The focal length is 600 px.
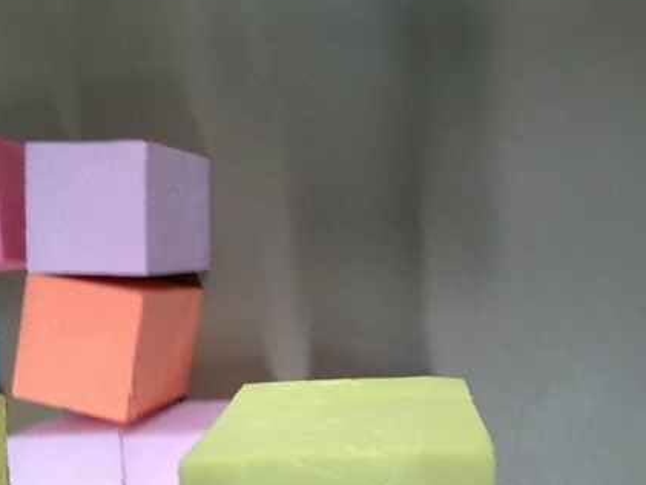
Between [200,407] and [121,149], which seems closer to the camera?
[121,149]

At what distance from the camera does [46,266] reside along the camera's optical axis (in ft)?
0.92

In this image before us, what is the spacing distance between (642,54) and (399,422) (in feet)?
0.81

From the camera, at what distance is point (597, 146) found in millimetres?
283

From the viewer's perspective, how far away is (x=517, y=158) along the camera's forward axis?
0.29m

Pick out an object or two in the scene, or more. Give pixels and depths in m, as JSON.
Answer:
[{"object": "orange block", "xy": [106, 344], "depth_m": 0.273}]

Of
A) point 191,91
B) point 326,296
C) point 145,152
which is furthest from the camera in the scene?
point 191,91

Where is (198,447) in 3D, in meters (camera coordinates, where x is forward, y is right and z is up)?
(0.119, -0.025, -0.041)

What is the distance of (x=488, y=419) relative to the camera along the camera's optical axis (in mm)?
292

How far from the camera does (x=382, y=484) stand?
111 mm

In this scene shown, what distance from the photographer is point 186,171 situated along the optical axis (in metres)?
0.31

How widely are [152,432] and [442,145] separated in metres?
0.20

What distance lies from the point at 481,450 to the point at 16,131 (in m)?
0.34

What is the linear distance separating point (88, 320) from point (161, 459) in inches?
2.76

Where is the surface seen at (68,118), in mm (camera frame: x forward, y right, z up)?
(355, -142, 69)

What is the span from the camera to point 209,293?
33.0cm

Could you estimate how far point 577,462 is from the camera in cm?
28.1
